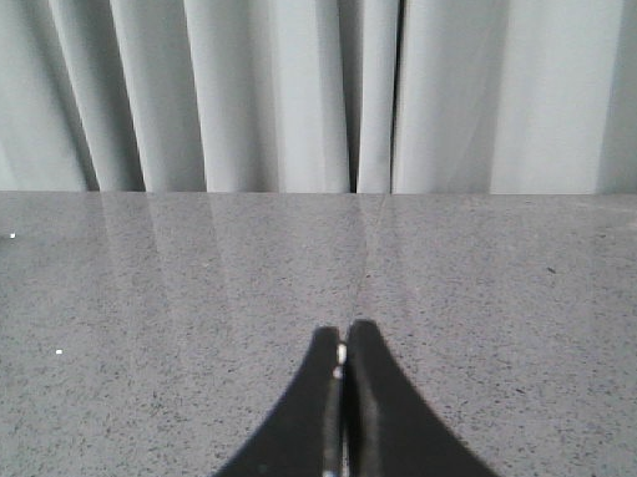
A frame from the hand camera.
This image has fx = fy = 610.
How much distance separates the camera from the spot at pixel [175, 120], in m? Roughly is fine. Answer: 0.81
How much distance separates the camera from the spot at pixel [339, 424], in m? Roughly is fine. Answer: 0.08
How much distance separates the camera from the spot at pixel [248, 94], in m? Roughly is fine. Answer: 0.76
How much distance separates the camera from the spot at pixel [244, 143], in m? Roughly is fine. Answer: 0.79
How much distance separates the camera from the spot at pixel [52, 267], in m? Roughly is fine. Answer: 0.63
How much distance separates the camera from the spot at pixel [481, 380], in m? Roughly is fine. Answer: 0.42
